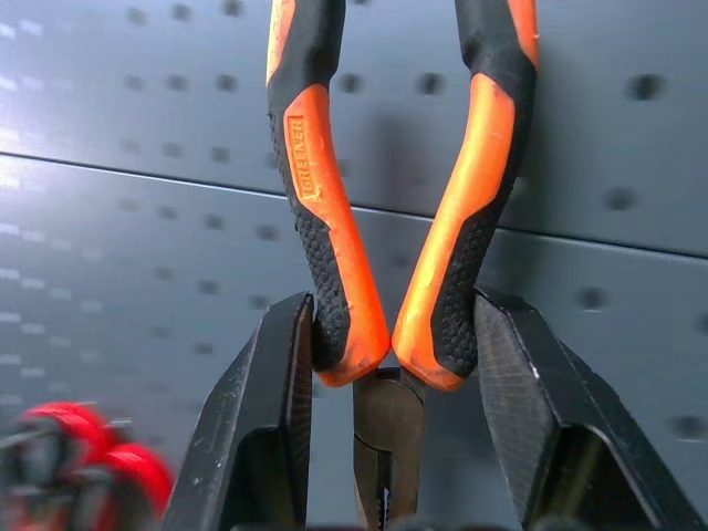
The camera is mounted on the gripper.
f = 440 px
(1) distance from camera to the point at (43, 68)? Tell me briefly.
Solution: Somewhere near 6.9 in.
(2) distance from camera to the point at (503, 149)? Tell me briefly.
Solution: Somewhere near 3.2 in.
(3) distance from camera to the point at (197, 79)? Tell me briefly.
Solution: Somewhere near 6.0 in.
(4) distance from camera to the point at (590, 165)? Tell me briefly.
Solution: Somewhere near 4.3 in.
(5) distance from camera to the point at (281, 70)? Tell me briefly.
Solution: Somewhere near 3.3 in.
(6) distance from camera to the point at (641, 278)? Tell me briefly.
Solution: Somewhere near 4.4 in.
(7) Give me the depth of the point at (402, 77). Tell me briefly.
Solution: I'd say 4.9 in.
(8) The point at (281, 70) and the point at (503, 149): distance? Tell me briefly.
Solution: It comes to 1.8 in.
